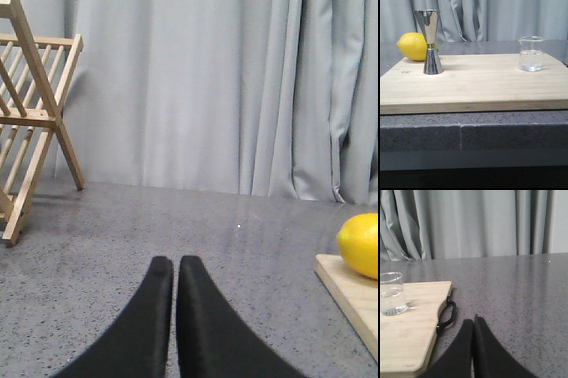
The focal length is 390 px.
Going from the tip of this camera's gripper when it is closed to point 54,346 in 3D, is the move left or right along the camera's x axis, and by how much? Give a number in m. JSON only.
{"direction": "left", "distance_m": 0.094}

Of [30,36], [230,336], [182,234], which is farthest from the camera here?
[182,234]

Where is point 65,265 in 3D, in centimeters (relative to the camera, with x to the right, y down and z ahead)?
(-13.2, 8.2, 41.5)

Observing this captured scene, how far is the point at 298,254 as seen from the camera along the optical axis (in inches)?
19.85

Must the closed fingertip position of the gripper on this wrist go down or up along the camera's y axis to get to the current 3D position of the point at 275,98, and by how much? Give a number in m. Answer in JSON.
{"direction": "up", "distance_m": 0.199}

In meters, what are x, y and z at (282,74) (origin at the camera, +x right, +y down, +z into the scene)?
(0.172, -0.211, 0.715)

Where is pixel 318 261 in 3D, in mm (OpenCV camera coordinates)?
(144, 80, 444)

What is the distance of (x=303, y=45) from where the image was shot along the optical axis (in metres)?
0.71

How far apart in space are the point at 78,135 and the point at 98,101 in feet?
0.26

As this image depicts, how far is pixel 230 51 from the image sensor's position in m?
0.72

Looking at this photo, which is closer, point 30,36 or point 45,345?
point 45,345

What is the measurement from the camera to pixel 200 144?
2.502ft

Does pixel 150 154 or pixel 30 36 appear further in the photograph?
pixel 150 154

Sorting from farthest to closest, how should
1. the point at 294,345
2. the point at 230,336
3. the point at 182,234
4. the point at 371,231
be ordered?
the point at 182,234
the point at 371,231
the point at 294,345
the point at 230,336

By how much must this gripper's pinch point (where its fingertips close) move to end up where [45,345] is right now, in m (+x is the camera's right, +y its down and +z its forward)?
(-0.101, 0.086, 0.171)

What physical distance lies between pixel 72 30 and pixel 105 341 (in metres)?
0.77

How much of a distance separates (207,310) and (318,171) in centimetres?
72.2

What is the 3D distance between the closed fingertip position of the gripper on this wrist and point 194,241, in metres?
0.40

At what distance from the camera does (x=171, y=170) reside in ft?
2.58

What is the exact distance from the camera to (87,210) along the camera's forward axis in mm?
603

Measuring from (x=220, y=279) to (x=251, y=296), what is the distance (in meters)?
0.04

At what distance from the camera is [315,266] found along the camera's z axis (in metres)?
0.45

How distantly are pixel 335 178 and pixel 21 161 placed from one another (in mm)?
562

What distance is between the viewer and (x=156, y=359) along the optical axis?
0.07 metres

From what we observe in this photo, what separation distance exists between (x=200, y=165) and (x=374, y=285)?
436 mm

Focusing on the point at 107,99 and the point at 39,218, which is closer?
the point at 39,218

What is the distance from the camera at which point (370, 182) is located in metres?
0.78
